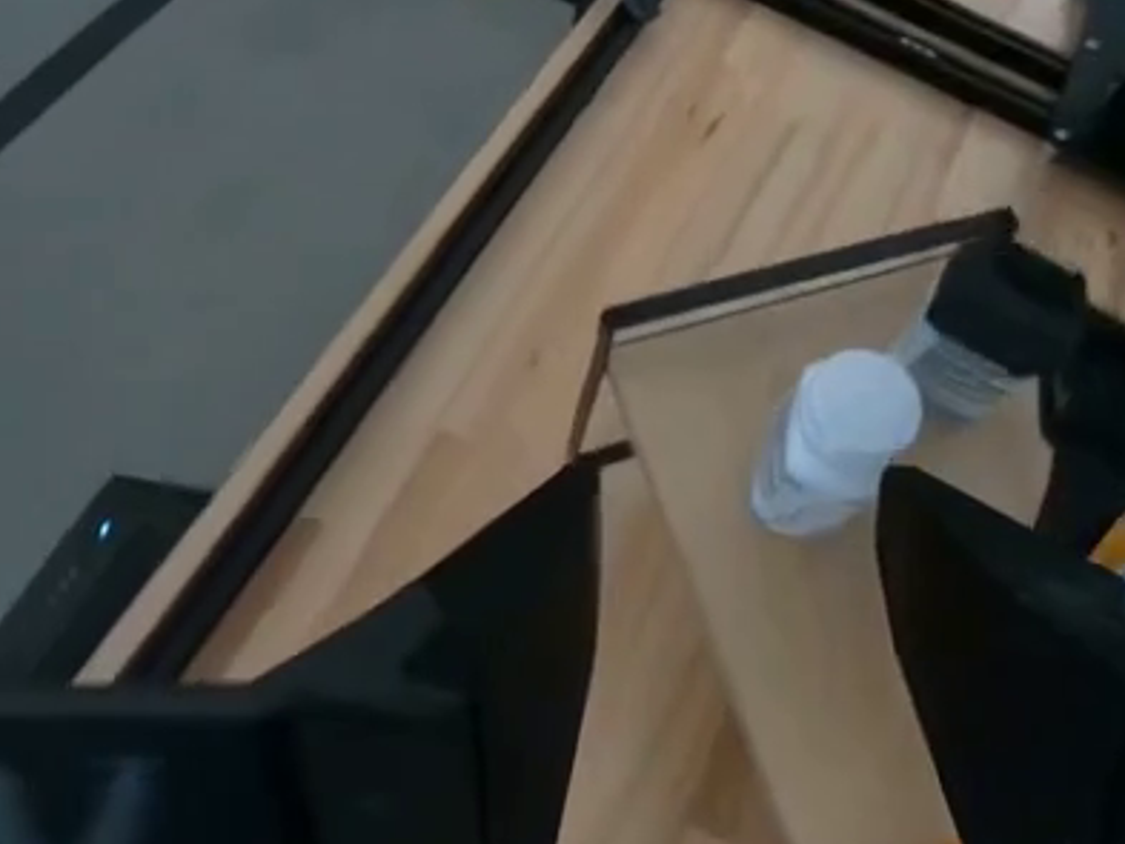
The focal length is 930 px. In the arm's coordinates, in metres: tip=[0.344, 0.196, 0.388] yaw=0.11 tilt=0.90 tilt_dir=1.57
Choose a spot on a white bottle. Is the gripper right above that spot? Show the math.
White bottle: at (837, 439)
Where the gripper would land: (584, 812)
Gap right in the picture ≈ 0.066 m
Gap up in the picture ≈ 0.092 m
Picture right, in the arm's axes = (cos(yaw), sin(yaw)) = (cos(0.11), sin(0.11)) = (0.994, 0.110)
Picture up, in the arm's axes = (-sin(yaw), cos(yaw)) = (-0.110, 0.994)
Move = gap right × picture right + gap up × picture up = 0.066 × (0.994, 0.110) + 0.092 × (-0.110, 0.994) = (0.055, 0.099) m
Goal = tip + move = (0.344, 0.196) + (0.055, 0.099) = (0.399, 0.295) m
Distance to move = √(0.055² + 0.099²) = 0.113 m
Lined up (within 0.02 m)? 0.113 ≥ 0.02, so no
